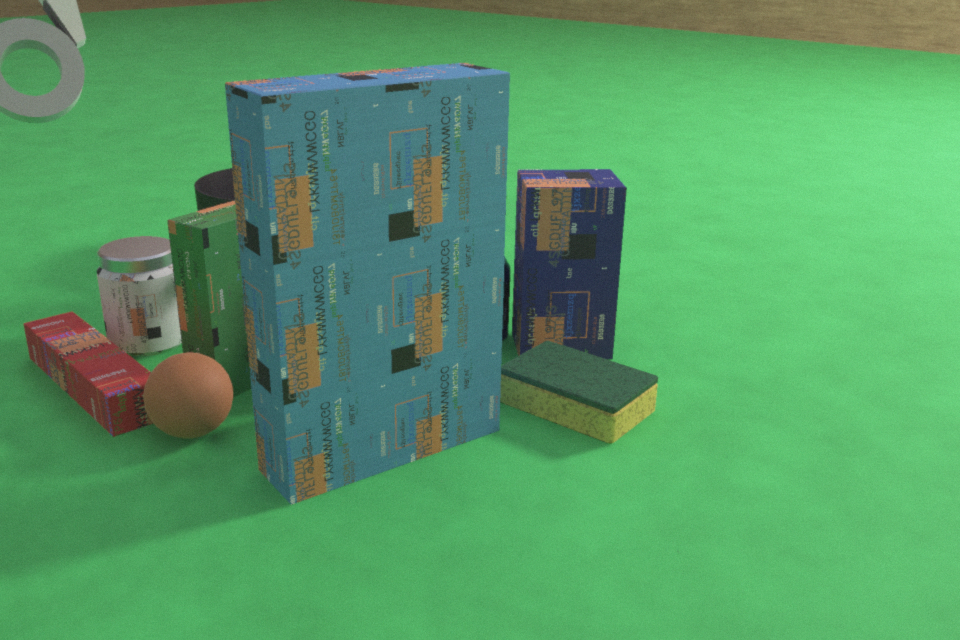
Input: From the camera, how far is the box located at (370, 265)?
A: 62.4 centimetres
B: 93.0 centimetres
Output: A
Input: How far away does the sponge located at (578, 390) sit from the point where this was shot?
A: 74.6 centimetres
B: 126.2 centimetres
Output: A
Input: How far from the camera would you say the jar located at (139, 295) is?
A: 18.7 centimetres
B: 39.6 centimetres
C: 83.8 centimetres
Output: C
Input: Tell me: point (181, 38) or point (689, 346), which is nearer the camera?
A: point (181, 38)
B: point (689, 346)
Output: B
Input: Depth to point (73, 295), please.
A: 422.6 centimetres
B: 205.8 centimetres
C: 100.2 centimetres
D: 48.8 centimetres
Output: C
